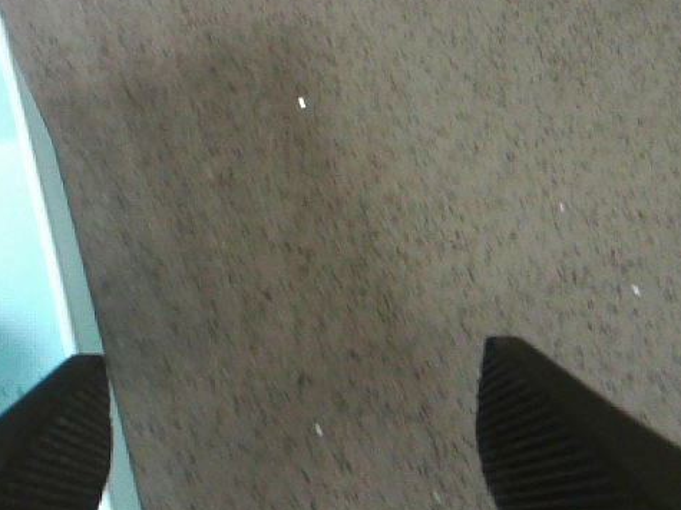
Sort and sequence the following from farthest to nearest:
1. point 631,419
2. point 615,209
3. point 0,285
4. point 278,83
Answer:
point 278,83 → point 615,209 → point 0,285 → point 631,419

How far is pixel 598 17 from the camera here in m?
0.48

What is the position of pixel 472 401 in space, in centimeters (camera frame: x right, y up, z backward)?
(6.7, -7.4, -36.7)

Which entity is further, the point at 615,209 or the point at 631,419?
the point at 615,209

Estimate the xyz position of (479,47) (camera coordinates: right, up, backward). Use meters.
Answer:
(0.091, 0.136, -0.459)

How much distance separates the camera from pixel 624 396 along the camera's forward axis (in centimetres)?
37.2

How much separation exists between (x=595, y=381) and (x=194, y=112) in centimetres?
27.7

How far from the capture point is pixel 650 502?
0.239ft

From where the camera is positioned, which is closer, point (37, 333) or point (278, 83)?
point (37, 333)

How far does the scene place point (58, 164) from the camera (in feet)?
1.36

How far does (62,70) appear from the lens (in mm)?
443

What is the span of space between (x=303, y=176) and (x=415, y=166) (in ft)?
0.22

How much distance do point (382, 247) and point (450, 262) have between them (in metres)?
0.04

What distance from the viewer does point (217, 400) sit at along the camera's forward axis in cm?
36.3

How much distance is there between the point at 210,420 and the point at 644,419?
0.716 ft

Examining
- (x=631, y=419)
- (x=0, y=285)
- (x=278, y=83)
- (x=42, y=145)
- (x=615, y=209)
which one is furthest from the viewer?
(x=278, y=83)

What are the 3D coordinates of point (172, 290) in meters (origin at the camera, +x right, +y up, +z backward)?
(-0.092, -0.019, -0.385)

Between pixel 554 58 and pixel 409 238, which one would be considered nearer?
pixel 409 238

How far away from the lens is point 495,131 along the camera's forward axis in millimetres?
433

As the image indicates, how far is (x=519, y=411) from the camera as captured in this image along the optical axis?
102mm

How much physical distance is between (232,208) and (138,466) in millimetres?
147

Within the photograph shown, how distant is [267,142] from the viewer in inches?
16.75

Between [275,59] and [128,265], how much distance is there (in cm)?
16.6
